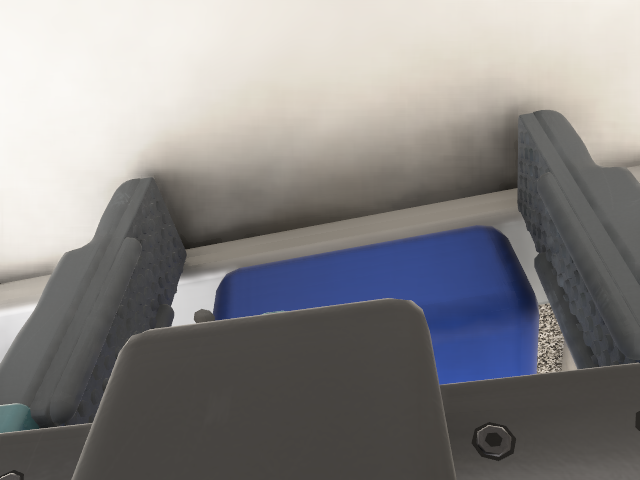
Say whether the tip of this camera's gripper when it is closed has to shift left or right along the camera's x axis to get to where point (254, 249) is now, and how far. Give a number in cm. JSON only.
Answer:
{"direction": "left", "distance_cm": 2.4}

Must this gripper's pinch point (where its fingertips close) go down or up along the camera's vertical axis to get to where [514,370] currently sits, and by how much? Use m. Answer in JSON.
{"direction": "down", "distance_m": 0.045}

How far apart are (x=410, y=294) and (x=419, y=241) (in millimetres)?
19

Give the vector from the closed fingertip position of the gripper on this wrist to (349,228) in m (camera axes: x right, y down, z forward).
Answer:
(0.004, 0.010, 0.010)

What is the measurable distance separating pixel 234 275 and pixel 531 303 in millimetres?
74

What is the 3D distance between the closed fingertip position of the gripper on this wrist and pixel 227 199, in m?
0.033

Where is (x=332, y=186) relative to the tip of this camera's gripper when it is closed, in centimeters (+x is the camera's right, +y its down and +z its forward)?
(-0.1, -0.2, 0.9)

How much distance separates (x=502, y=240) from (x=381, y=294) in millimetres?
35

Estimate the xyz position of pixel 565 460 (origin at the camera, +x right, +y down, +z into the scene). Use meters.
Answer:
(0.026, 0.024, 0.062)

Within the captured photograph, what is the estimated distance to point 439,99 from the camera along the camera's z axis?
15.2 centimetres

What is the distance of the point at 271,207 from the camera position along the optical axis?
170 mm

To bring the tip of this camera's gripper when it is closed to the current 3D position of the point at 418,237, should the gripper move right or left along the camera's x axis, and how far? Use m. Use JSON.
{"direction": "right", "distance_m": 0.021}

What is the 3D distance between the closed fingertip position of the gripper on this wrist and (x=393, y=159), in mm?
19

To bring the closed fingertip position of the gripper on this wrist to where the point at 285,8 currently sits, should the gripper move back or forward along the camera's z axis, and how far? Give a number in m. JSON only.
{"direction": "back", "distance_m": 0.022}

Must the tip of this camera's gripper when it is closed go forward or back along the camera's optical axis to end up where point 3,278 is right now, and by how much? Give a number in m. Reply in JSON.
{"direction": "forward", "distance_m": 0.025}

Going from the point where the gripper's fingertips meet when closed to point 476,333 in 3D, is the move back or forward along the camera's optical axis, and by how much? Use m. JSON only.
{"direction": "back", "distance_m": 0.028}

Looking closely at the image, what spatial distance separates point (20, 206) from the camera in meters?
0.167

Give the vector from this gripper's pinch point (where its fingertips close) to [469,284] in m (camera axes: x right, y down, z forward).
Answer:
(0.030, 0.024, -0.024)

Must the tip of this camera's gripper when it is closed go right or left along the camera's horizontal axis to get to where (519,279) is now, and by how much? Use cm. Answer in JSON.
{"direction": "right", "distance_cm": 4.1}

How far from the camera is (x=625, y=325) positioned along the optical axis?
0.288 ft
